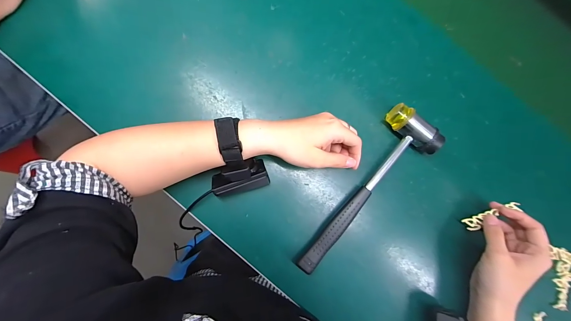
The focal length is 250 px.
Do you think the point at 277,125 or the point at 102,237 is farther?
the point at 277,125

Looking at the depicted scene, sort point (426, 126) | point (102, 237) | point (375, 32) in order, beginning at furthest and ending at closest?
point (375, 32)
point (426, 126)
point (102, 237)

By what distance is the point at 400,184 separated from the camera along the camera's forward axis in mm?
362

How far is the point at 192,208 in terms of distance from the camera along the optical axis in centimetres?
33.3

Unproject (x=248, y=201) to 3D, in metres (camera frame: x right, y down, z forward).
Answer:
(-0.049, 0.055, 0.338)

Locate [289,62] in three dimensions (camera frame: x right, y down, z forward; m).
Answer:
(0.006, -0.140, 0.358)

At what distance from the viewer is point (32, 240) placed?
18.2 centimetres

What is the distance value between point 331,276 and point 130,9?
1.541 ft

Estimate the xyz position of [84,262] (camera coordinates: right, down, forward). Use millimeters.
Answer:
(-142, 72, 177)

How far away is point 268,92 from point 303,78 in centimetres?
5.5

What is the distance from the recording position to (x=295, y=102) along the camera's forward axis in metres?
0.353

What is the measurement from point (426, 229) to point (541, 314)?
0.657 ft

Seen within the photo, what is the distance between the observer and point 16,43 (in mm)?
340

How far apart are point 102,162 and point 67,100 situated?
0.150 metres

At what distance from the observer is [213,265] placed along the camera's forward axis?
0.464 metres

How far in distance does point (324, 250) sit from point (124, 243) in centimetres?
22.3

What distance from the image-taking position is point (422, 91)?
0.369 metres

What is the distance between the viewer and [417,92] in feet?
1.205

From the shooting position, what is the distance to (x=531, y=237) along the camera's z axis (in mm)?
306

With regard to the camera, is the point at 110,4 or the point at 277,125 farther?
the point at 110,4

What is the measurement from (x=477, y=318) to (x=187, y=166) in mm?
407

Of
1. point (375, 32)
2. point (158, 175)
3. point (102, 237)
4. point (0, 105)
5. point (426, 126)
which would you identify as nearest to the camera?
point (102, 237)

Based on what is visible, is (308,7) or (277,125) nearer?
(277,125)
